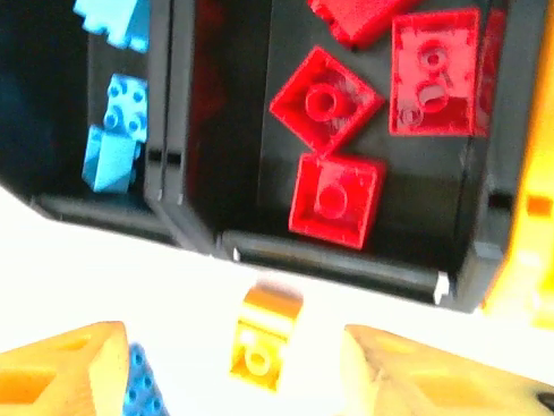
After turning this image 90 degrees to the left, is the small blue cube at x=111, y=153 in the bottom or top half?
Bottom.
Gripper's leading side when heading for the small blue brick at x=116, y=11, camera view: right or left?
Left.
